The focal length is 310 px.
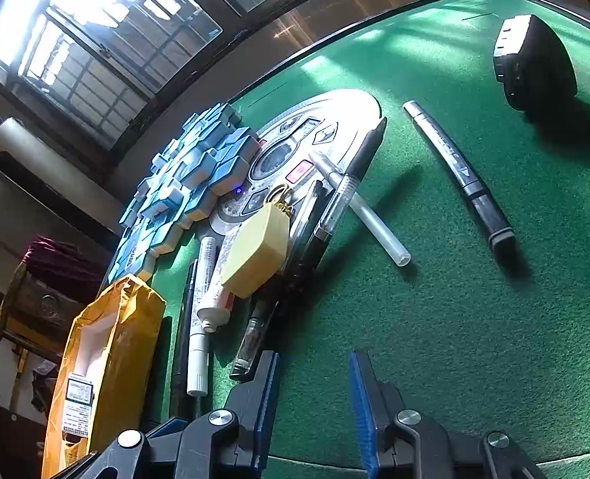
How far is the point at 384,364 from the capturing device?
4.77 inches

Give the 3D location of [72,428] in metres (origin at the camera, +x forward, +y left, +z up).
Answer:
(0.206, 0.239, -0.184)

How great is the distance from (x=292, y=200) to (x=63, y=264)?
1138mm

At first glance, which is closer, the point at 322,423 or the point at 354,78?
the point at 322,423

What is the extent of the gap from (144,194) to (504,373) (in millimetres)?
533

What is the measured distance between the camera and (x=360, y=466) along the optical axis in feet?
0.320

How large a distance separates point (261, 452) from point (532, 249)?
13.4 cm

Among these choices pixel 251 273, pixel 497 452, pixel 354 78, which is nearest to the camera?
pixel 497 452

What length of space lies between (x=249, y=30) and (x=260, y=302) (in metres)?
1.331

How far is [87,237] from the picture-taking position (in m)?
1.537

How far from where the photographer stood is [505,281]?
107mm

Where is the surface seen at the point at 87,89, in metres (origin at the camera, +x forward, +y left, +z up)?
(1.440, 1.322, 1.018)

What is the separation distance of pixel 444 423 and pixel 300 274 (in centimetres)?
11.0

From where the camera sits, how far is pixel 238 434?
70 mm

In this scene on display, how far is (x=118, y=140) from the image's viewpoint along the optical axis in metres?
1.646

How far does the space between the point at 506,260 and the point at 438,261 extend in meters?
0.034

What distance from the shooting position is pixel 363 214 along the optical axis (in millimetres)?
173

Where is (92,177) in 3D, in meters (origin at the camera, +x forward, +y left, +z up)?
(1.636, 1.313, 0.453)

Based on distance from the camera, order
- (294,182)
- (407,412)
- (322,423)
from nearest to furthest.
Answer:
(407,412), (322,423), (294,182)

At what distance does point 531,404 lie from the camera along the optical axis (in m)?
0.072

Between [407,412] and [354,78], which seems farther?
[354,78]

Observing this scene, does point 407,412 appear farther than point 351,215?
No

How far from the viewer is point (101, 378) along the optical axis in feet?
0.587
